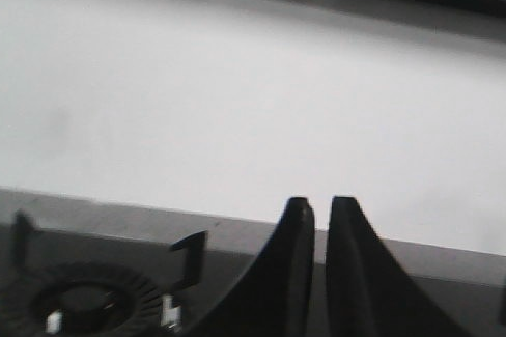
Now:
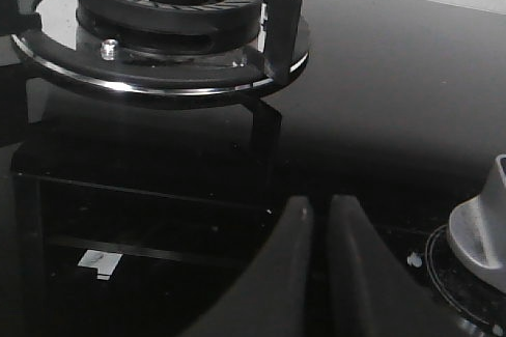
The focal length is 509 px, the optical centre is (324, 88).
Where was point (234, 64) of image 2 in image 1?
out of view
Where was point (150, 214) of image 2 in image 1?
out of view
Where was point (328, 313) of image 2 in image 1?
on the gripper
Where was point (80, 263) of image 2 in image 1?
out of view
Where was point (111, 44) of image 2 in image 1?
out of view
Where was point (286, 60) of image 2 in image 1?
out of view
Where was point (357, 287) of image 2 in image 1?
on the gripper
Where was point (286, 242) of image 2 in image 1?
on the gripper
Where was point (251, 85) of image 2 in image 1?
out of view
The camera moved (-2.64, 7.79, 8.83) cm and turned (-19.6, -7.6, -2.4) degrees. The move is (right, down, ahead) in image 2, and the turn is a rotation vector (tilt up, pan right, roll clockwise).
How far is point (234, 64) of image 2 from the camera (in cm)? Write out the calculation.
In image 1: out of view, so can't triangulate
Depth ≈ 29.4 cm
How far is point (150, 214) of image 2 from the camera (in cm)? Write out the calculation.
In image 1: out of view, so can't triangulate
Depth ≈ 19.5 cm
